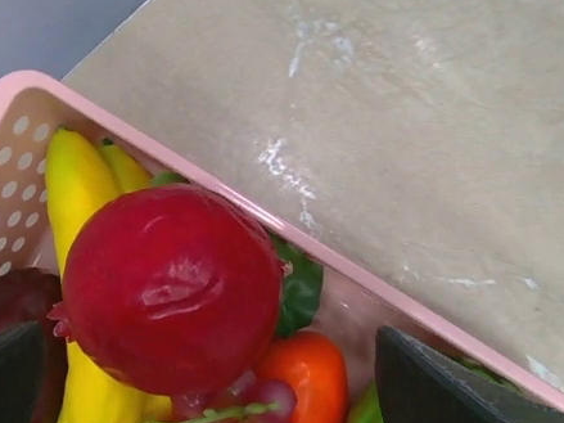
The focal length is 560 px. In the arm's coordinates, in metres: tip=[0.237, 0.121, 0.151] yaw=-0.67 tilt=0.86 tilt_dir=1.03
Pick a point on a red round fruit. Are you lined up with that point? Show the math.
Red round fruit: pixel (172, 269)
Where the gripper would land, going straight down: (219, 326)
Error right in the picture ≈ -0.014 m
Error up in the picture ≈ 0.017 m
Picture right, in the arm's axes = (cos(yaw), sin(yaw)) = (cos(-0.67), sin(-0.67)) = (0.784, -0.621)
Picture up, in the arm's axes = (-sin(yaw), cos(yaw)) = (0.621, 0.784)
Move = error right * picture right + error up * picture up = -0.014 * (0.784, -0.621) + 0.017 * (0.621, 0.784) = (0.000, 0.022) m
Target = tip + move = (0.237, 0.121) + (0.000, 0.022) = (0.237, 0.143) m
Length of the move = sqrt(0.000^2 + 0.022^2) = 0.022 m
Lined up (within 0.02 m)? 0.022 >= 0.02, so no
